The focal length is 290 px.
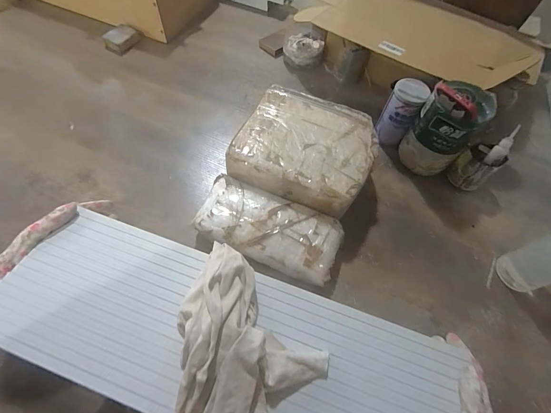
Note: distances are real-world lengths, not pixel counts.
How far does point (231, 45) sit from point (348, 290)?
686 mm

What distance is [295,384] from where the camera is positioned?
323mm

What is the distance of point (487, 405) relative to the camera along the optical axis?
13.04 inches

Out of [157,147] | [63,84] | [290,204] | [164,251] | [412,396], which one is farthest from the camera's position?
[63,84]

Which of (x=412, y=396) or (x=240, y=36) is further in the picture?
(x=240, y=36)

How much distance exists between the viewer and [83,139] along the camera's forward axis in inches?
23.70

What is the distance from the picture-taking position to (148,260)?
1.294 feet

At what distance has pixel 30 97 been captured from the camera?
655mm

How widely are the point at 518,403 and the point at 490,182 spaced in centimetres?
38.6

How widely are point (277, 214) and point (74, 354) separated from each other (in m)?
0.309

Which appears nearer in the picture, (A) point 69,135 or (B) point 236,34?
(A) point 69,135

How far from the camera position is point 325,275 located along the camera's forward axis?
0.436m

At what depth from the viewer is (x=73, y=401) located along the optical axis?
38.4 centimetres

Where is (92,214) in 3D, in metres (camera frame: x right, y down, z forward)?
(-0.263, 0.012, 0.421)

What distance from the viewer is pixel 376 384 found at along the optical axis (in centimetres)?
33.8

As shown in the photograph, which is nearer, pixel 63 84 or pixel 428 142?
pixel 428 142

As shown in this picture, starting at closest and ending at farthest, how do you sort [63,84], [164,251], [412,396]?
[412,396] < [164,251] < [63,84]

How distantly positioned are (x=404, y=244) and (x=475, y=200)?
0.187 m

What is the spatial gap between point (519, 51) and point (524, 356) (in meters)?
0.614

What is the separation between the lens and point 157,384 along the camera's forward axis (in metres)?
0.323

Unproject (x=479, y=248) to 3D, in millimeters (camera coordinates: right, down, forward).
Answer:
(368, 75, 526)

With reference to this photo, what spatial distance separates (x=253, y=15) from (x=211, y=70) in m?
0.273

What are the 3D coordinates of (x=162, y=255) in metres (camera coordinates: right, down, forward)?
(-0.153, 0.066, 0.398)
